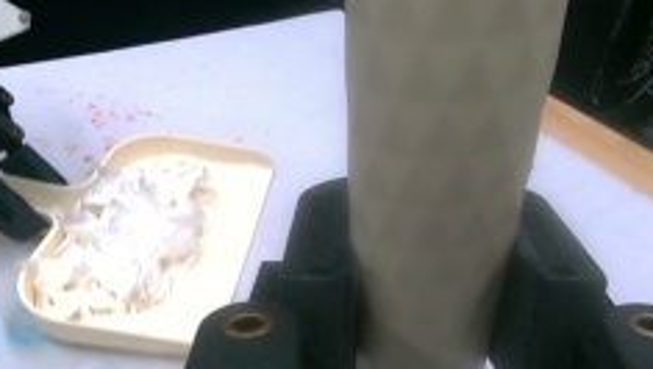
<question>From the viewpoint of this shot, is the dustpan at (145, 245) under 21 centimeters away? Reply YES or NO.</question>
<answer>NO</answer>
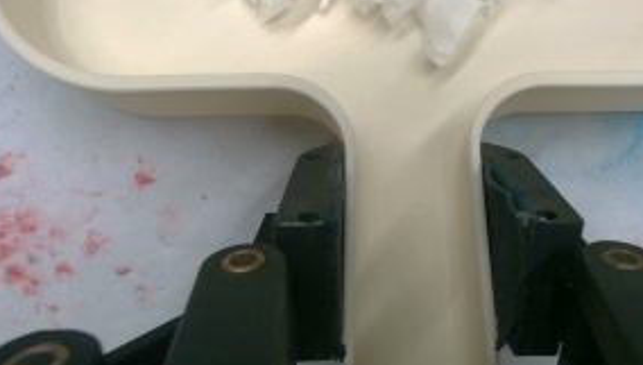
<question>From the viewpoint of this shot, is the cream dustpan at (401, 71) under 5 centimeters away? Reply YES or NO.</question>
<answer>NO</answer>
